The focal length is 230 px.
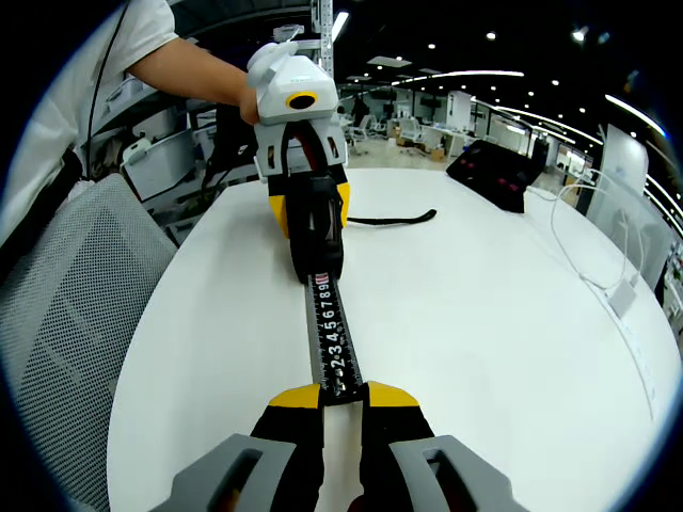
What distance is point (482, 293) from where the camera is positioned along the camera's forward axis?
0.19 m

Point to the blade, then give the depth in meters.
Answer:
[326, 319], 0.153 meters

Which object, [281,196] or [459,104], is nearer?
[281,196]

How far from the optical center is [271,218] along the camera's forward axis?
310mm

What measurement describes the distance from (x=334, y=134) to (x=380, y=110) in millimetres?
5693

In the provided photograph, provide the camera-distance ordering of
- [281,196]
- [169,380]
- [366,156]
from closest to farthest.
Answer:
[169,380] < [281,196] < [366,156]

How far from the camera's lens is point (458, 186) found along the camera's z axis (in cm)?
43.3

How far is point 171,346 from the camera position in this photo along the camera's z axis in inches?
5.59

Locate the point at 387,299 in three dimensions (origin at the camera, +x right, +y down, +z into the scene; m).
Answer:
(0.037, 0.023, 0.186)

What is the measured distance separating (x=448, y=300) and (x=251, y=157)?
3.266 ft

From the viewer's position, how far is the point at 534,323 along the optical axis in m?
0.15

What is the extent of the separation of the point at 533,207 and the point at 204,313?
2.116 feet

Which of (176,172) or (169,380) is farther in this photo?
(176,172)

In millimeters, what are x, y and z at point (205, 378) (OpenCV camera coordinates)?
(-99, 76, 126)

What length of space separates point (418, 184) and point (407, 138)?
176.55 inches

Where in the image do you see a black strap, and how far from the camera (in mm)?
[391,220], 273 mm

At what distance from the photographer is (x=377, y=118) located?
451.2 centimetres

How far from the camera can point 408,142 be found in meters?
3.95

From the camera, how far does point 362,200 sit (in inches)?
13.64
